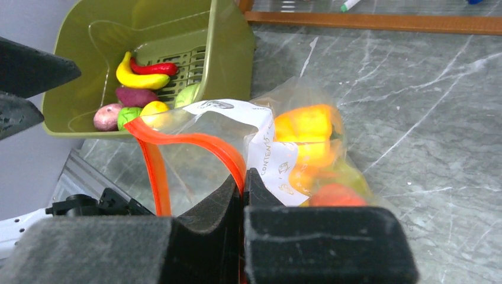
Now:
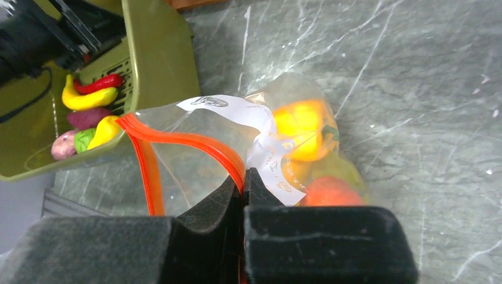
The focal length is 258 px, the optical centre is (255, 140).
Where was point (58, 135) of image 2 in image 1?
[103, 104]
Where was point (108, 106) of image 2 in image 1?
[155, 91]
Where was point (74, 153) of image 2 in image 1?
[115, 126]
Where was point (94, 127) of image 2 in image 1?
[140, 107]
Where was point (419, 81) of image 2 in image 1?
[468, 154]
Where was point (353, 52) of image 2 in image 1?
[408, 108]
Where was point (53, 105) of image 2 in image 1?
[106, 76]
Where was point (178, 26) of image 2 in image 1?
[245, 36]
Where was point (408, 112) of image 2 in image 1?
[449, 180]
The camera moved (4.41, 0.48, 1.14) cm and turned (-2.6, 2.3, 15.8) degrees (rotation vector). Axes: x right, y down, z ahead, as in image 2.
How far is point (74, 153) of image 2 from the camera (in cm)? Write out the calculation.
In image 1: (115, 126)
Lens distortion: small
Without the rotation = (115, 126) rotated by (2.6, -2.3, -15.8) degrees = (101, 155)
Shift in x = 101 - 74 = 27 px
Pixels from centre = 101 - 255 = -154 px
Depth = (focal length * move right - pixels from centre * move ahead) / shift = (258 * 4.41 - (-154) * 1.14) / 27 = (1137.78 - (-175.56)) / 27 = 1313.34 / 27 = 48.6 cm
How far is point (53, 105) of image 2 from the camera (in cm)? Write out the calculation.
In image 1: (106, 76)
Lens distortion: small
Without the rotation = (106, 76) rotated by (2.6, -2.3, -15.8) degrees = (77, 108)
Shift in x = 77 - 53 = 24 px
Pixels from centre = 77 - 255 = -178 px
Depth = (focal length * move right - pixels from centre * move ahead) / shift = (258 * 4.41 - (-178) * 1.14) / 24 = (1137.78 - (-202.92)) / 24 = 1340.7 / 24 = 55.9 cm
